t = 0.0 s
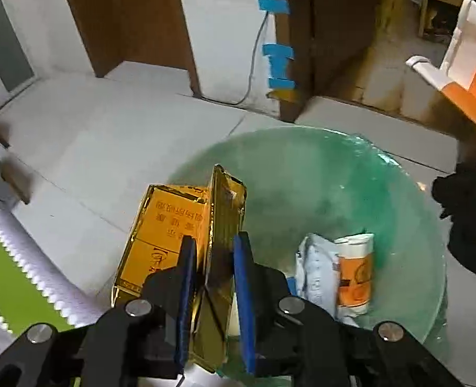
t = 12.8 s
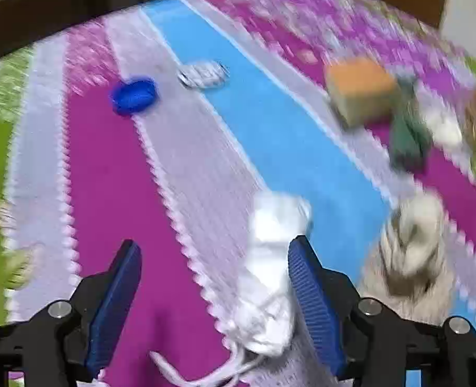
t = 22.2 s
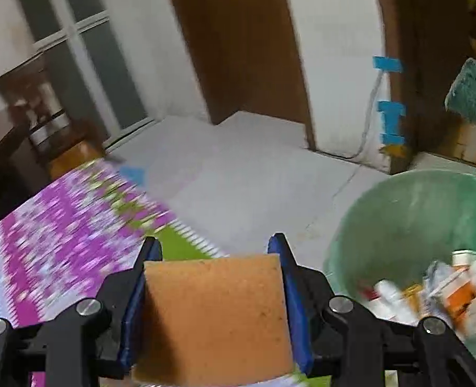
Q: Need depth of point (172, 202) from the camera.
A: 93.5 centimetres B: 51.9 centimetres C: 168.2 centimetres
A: C
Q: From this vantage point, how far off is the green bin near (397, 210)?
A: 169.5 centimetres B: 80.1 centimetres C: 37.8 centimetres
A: C
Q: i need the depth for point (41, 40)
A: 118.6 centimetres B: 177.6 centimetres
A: B
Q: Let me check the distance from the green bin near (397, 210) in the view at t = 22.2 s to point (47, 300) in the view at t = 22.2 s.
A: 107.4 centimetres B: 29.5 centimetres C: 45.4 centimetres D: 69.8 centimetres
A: C
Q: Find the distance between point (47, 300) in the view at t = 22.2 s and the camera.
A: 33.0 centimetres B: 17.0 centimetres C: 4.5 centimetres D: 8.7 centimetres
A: A
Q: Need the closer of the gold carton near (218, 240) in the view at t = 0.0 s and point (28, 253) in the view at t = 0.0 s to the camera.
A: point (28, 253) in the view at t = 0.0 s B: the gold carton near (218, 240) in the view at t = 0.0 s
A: B
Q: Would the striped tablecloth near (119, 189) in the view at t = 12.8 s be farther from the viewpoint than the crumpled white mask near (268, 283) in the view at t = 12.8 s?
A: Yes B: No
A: A
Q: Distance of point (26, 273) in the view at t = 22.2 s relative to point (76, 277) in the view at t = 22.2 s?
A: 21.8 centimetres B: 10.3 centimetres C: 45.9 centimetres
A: B
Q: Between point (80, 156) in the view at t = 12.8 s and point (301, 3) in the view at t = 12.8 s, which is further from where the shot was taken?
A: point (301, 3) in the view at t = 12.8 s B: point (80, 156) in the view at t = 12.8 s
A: A
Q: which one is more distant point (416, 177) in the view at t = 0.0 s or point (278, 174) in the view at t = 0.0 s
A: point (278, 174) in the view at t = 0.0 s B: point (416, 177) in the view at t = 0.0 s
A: B
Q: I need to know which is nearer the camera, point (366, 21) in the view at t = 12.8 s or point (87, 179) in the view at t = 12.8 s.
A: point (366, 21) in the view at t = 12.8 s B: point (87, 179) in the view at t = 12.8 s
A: B
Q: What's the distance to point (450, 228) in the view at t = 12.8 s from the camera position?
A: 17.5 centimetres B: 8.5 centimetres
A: A
